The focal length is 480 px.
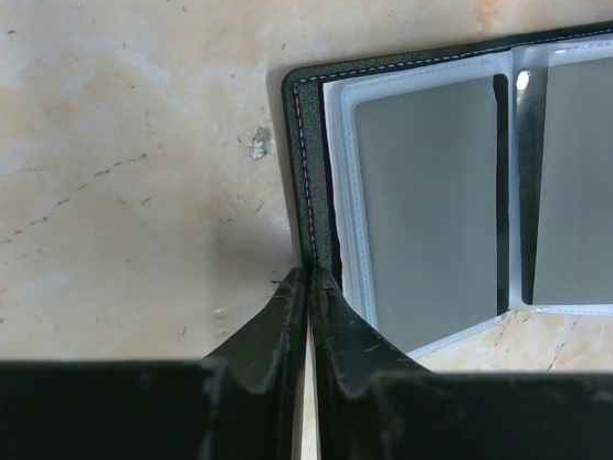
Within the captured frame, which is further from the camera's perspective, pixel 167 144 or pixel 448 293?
pixel 448 293

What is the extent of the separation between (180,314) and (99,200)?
41 millimetres

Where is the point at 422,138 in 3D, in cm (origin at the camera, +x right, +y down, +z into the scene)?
(3.5, -2.8, 14.4)

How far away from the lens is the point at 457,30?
14.7 cm

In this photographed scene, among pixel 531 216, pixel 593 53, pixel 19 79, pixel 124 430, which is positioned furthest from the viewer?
pixel 531 216

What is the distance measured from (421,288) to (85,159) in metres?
0.108

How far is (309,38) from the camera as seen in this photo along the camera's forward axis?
131 mm

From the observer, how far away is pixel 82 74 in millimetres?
113

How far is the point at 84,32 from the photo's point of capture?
0.111 meters

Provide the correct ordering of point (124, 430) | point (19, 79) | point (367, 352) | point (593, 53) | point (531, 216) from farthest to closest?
point (531, 216), point (593, 53), point (19, 79), point (367, 352), point (124, 430)

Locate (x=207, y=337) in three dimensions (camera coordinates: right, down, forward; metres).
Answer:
(-0.031, 0.033, 0.148)

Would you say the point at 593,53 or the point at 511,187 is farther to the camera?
the point at 511,187

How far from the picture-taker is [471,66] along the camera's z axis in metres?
0.146

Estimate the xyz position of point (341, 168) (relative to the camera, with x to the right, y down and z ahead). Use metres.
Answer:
(0.010, -0.018, 0.140)

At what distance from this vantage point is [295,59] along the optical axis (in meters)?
0.131

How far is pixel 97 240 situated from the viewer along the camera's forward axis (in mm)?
127

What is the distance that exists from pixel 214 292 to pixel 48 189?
5.3 cm

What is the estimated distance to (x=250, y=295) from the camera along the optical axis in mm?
149

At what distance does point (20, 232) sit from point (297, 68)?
8.4cm

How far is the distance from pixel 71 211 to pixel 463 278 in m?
0.123

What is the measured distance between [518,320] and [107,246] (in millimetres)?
162

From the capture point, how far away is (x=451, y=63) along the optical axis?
0.471ft

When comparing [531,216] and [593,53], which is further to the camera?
[531,216]
